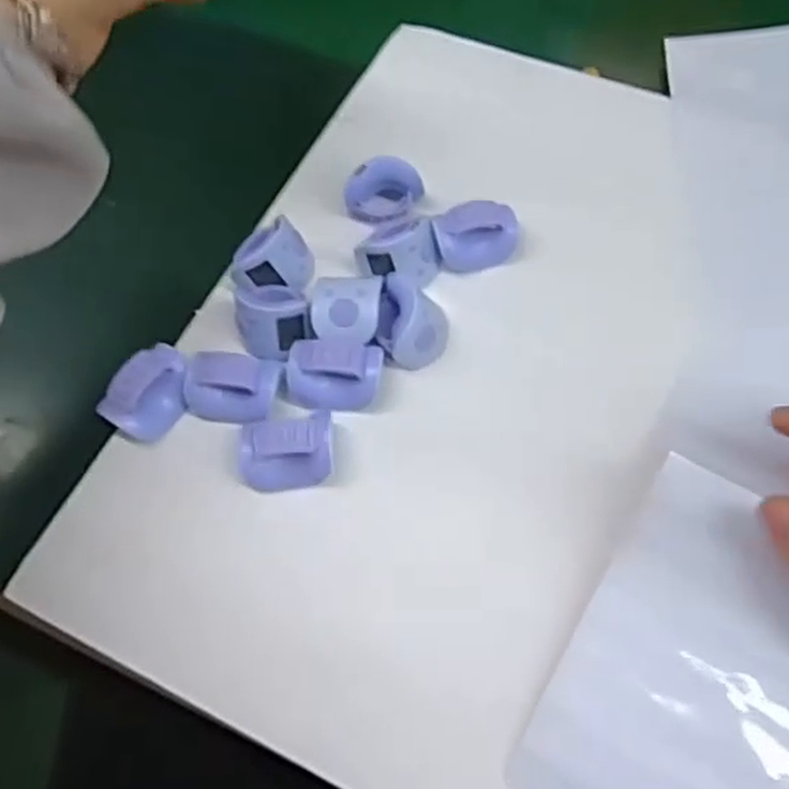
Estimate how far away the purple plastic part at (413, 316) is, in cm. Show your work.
Edge pixels: (408, 276), (408, 370)
Real size ≈ 4.3 cm
Apparent size = 370 - 276 = 94 px
Focal length ≈ 800 px
Distance = focal length × real size / apparent size = 800 × 4.3 / 94 = 36.6 cm
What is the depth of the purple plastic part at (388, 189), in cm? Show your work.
Edge pixels: (343, 190), (424, 190)
Real size ≈ 4.2 cm
Apparent size = 424 - 343 = 81 px
Distance = focal length × real size / apparent size = 800 × 4.2 / 81 = 41.5 cm
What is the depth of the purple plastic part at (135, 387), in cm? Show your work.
Edge pixels: (182, 355), (117, 431)
Real size ≈ 4.5 cm
Apparent size = √((182 - 117)² + (431 - 355)²) = 100 px
Distance = focal length × real size / apparent size = 800 × 4.5 / 100 = 36.0 cm
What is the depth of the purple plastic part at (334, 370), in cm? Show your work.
Edge pixels: (283, 374), (382, 374)
Real size ≈ 4.4 cm
Apparent size = 382 - 283 = 99 px
Distance = focal length × real size / apparent size = 800 × 4.4 / 99 = 35.6 cm
